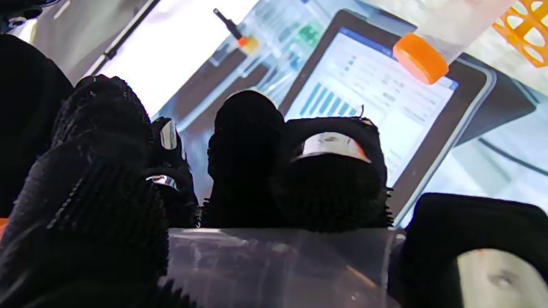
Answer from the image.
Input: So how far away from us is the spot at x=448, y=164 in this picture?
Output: 69.9 centimeters
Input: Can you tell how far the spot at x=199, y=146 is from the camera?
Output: 102.9 centimeters
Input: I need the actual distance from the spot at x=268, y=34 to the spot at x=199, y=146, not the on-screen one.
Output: 33.7 centimeters
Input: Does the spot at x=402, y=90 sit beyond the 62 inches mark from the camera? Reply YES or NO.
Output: NO
